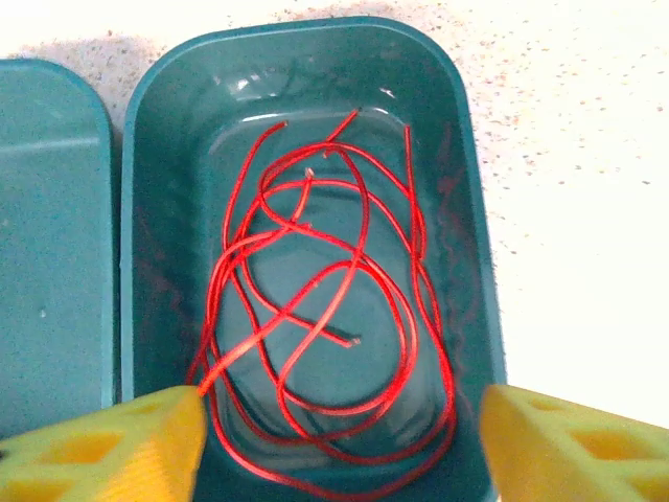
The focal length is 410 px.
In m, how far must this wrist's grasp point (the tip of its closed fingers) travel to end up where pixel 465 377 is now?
0.127

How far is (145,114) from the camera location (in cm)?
20.2

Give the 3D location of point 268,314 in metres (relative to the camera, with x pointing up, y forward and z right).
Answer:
(-0.035, 0.240, -0.040)

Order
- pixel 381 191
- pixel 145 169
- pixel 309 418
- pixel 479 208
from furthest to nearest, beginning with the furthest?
pixel 381 191 > pixel 309 418 > pixel 145 169 > pixel 479 208

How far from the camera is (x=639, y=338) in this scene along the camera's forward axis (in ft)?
0.764

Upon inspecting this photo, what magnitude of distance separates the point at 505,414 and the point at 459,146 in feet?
0.458

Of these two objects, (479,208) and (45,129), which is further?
(45,129)

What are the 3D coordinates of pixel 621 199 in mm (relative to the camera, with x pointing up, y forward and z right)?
(34, 246, 173)

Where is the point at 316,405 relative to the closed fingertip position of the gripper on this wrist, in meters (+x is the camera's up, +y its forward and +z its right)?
(-0.050, 0.137, -0.013)

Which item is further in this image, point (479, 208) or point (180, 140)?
point (180, 140)

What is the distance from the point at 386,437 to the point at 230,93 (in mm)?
213

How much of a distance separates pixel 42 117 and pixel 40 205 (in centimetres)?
5.4

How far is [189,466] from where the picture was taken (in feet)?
0.284

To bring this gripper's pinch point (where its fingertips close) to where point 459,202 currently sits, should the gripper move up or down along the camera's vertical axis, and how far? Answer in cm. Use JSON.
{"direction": "up", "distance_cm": 6.0}

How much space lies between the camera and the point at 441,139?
21.2 cm

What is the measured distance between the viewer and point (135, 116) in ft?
0.643

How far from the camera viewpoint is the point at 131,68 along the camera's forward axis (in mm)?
274

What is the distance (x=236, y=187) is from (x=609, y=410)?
9.84 inches

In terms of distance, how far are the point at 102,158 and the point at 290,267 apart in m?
0.111

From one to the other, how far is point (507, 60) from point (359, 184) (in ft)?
0.435

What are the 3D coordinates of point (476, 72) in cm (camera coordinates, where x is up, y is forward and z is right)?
(11.8, 26.3, 9.1)

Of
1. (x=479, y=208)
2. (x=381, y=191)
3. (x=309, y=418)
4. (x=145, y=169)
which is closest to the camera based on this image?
(x=479, y=208)

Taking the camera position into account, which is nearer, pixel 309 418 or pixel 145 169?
pixel 145 169

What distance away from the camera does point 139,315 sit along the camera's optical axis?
0.186 meters

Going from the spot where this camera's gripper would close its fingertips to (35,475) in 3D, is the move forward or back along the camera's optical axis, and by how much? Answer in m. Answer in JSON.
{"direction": "back", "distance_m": 0.035}

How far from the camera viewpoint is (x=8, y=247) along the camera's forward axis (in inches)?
9.95

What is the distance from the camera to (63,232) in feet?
0.829
